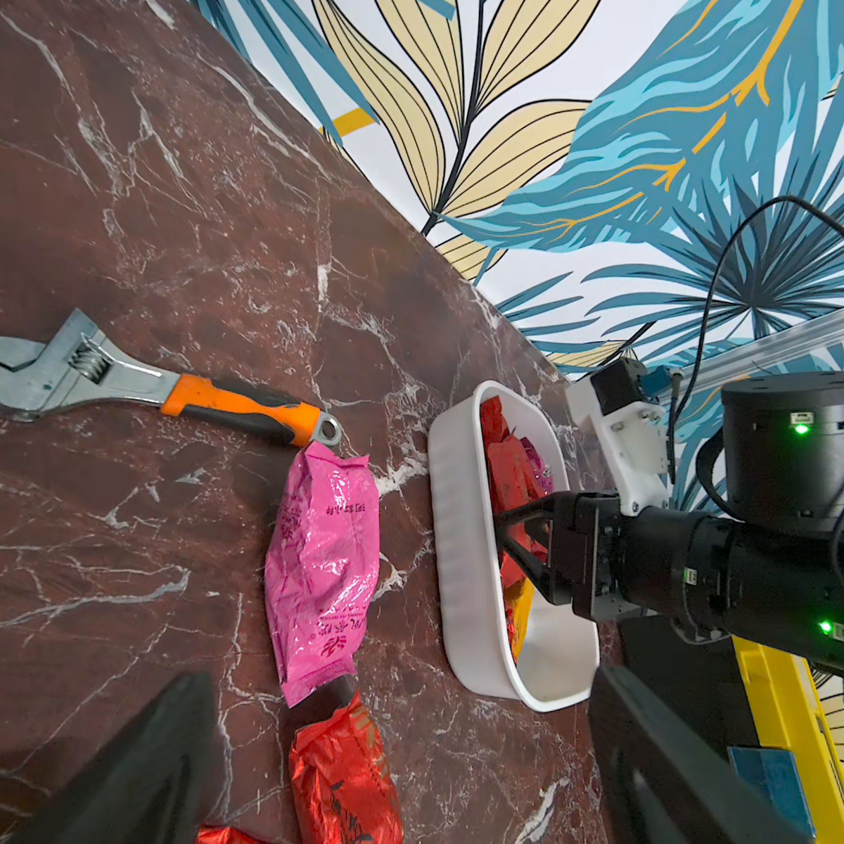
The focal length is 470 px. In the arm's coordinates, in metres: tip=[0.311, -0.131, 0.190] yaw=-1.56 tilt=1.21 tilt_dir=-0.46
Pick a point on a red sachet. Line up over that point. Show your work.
Red sachet: at (347, 804)
Going straight down, the gripper lands at: (72, 699)
Error right in the image: about 0.137 m
Error up in the image: about -0.044 m
Image right, in the arm's axes = (cos(yaw), sin(yaw)) = (cos(-1.56), sin(-1.56)) = (0.011, -1.000)
Image up, in the arm's axes = (-sin(yaw), cos(yaw)) = (1.000, 0.011)
Move = error right * image right + error up * image up = 0.137 * (0.011, -1.000) + (-0.044) * (1.000, 0.011) = (-0.042, -0.137) m
Goal = tip + move = (0.311, -0.131) + (-0.042, -0.137) = (0.269, -0.268) m
Length of the move = sqrt((-0.042)^2 + (-0.137)^2) = 0.143 m
Lined up before the move (within 0.02 m)? 0.143 >= 0.02, so no
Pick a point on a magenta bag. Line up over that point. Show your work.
Magenta bag: at (324, 543)
Going straight down, the gripper lands at: (72, 699)
Error right in the image: about 0.091 m
Error up in the image: about 0.072 m
Image right, in the arm's axes = (cos(yaw), sin(yaw)) = (cos(-1.56), sin(-1.56)) = (0.011, -1.000)
Image up, in the arm's axes = (-sin(yaw), cos(yaw)) = (1.000, 0.011)
Move = error right * image right + error up * image up = 0.091 * (0.011, -1.000) + 0.072 * (1.000, 0.011) = (0.073, -0.090) m
Goal = tip + move = (0.311, -0.131) + (0.073, -0.090) = (0.384, -0.221) m
Length of the move = sqrt(0.073^2 + (-0.090)^2) = 0.116 m
Lined up before the move (within 0.02 m)? 0.116 >= 0.02, so no
